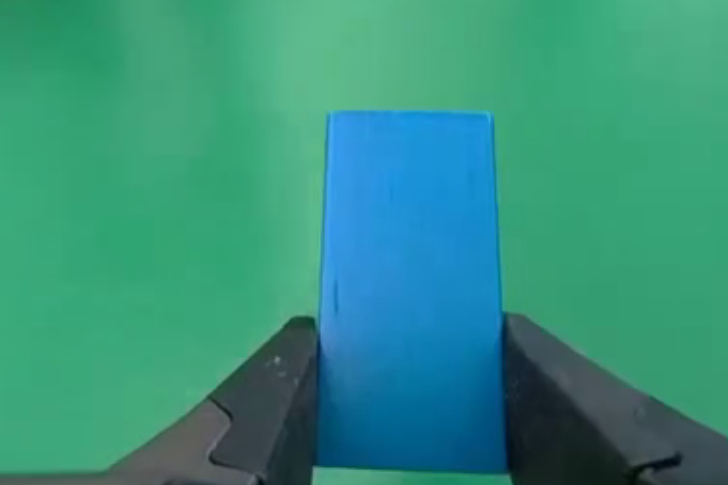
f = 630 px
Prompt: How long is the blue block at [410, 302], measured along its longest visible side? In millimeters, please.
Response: roughly 58 millimeters

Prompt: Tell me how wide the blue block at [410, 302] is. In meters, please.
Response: roughly 0.028 meters

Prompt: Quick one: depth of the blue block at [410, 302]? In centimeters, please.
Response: roughly 9.9 centimeters

